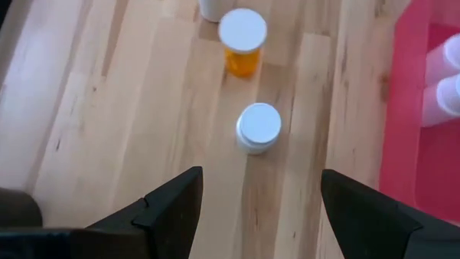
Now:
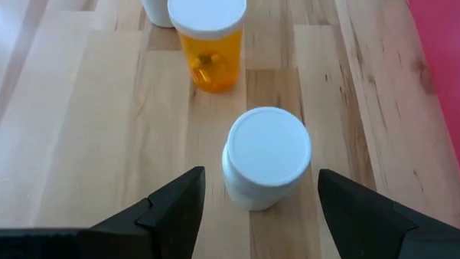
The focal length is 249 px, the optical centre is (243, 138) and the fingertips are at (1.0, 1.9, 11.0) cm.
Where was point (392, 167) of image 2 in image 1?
[340, 145]
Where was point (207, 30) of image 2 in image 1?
[241, 49]
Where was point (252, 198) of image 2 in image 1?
[249, 148]
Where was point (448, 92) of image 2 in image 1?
[395, 102]
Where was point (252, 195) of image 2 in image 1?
[250, 147]
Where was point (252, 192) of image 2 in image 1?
[249, 145]
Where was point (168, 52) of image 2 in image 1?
[212, 42]
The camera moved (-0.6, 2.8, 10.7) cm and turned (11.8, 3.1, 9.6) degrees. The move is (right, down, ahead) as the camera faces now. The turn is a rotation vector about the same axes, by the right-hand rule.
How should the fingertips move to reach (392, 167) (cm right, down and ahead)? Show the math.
Match in image 1: (340, 145)
Lens distortion: small
Corrected for the turn = (340, 145) rotated by (-11.8, -3.1, -9.6) degrees = (331, 181)
Shift in x = 331 - 392 = -61 px
Pixels from centre = 331 - 243 = 88 px
Depth = (focal length × move right - pixels from centre × move ahead) / shift = (249 × (-0.6) - 88 × 10.7) / (-61) = (-149.4 - 941.6) / (-61) = -1091 / (-61) = 17.9 cm
Right of the camera = (x - centre x) × depth / focal length = (392 - 243) × 17.9 / 249 = 10.7 cm
Down from the camera = (y - centre y) × depth / focal length = (167 - 138) × 17.9 / 249 = 2.1 cm
Offset = (right, down, depth) - fingertips = (10.7, 2.1, 17.9) - (1.0, 1.9, 11.0) = (9.7, 0.2, 6.9) cm
Between the fingers? no
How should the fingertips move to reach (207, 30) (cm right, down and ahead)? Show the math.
Match in image 1: (241, 49)
Lens distortion: small
Corrected for the turn = (241, 49) rotated by (-11.8, -3.1, -9.6) degrees = (218, 106)
Shift in y = 106 - 30 = 76 px
Pixels from centre = 106 - 138 = -32 px
Depth = (focal length × move down - pixels from centre × move ahead) / shift = (249 × 2.8 - (-32) × 10.7) / 76 = (697.2 - (-342.4)) / 76 = 1039.6 / 76 = 13.7 cm
Right of the camera = (x - centre x) × depth / focal length = (207 - 243) × 13.7 / 249 = -2.0 cm
Down from the camera = (y - centre y) × depth / focal length = (30 - 138) × 13.7 / 249 = -5.9 cm
Offset = (right, down, depth) - fingertips = (-2.0, -5.9, 13.7) - (1.0, 1.9, 11.0) = (-3.0, -7.8, 2.7) cm
Between the fingers? no
